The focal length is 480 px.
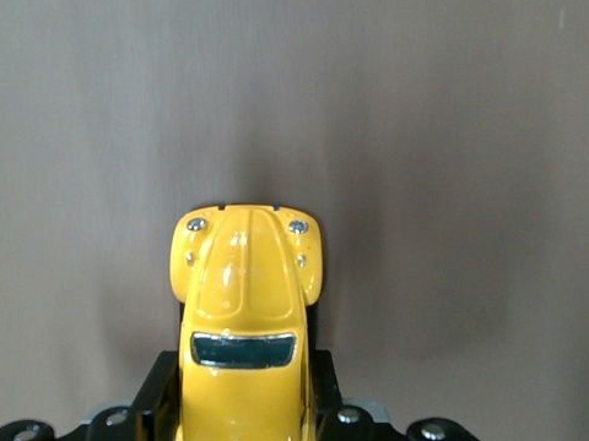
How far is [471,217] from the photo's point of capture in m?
0.160

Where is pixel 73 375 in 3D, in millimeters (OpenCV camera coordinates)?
(-76, 53, 162)

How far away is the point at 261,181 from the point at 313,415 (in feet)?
0.237

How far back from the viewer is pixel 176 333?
16.2 cm

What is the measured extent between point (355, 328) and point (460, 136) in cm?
7.3

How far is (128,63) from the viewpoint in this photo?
0.146 m

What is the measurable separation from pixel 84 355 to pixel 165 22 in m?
0.114

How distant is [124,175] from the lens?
0.152 meters

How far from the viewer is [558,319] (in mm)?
167

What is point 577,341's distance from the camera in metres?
0.169

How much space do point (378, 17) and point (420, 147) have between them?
4.3cm

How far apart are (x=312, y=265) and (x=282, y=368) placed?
0.106 ft

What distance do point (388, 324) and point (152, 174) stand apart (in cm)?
9.3

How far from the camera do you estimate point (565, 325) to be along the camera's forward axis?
168 millimetres

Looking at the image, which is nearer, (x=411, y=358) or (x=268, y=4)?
(x=268, y=4)

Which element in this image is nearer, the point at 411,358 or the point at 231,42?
the point at 231,42

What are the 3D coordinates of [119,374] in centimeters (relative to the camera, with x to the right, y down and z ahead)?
(-6.0, 5.3, 16.3)

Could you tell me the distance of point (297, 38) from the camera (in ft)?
0.484

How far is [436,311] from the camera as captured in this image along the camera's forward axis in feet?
0.540

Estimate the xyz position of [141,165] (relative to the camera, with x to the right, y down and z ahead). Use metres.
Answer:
(-0.050, -0.018, 0.152)
